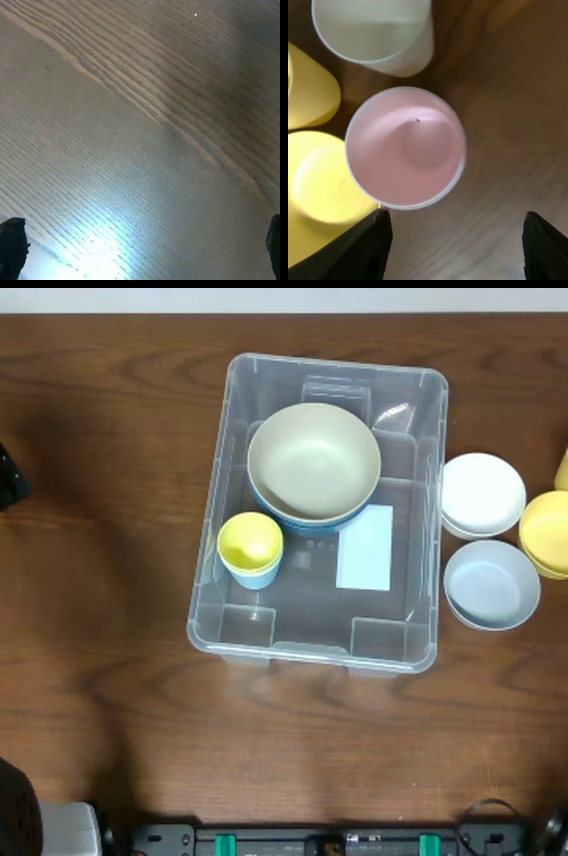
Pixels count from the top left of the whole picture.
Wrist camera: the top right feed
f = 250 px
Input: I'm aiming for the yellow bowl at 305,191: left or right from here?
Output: left
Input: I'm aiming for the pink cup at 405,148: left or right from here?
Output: left
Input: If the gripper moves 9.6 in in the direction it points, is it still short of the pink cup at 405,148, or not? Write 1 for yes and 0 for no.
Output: 0
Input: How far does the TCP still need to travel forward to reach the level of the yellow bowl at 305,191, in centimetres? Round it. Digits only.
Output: 13
